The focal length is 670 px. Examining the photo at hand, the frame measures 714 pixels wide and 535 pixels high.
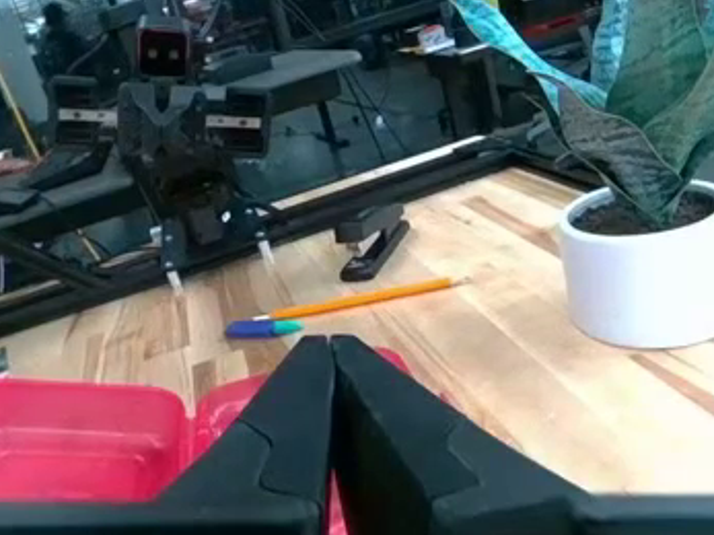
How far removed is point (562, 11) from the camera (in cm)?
235.4

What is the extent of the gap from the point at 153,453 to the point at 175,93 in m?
0.29

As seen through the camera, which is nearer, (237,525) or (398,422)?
(237,525)

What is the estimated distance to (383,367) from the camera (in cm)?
9.2

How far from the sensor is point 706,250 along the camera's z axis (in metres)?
0.40

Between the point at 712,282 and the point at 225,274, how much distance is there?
0.46 m

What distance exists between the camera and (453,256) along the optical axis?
0.61 meters

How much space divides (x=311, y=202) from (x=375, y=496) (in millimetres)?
753

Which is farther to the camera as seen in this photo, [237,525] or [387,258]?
[387,258]

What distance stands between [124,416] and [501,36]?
1.116 feet

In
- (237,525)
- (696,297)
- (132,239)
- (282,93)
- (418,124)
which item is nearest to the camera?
(237,525)

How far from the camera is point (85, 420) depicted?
0.42m

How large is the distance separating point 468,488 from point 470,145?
32.86 inches

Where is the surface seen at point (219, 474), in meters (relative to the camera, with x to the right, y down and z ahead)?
(-0.013, 0.019, 0.062)

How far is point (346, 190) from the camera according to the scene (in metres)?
0.83

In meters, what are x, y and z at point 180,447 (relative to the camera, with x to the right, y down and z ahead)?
(-0.113, 0.115, 0.415)

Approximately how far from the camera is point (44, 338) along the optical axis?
66.5 cm

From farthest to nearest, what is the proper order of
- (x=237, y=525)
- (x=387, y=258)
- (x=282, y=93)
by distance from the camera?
1. (x=282, y=93)
2. (x=387, y=258)
3. (x=237, y=525)

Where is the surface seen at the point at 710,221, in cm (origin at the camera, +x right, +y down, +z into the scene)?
(19.3, -2.6, 39.3)

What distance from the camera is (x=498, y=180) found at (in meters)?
0.77

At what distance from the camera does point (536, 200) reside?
2.256 ft

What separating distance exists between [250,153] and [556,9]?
80.67 inches
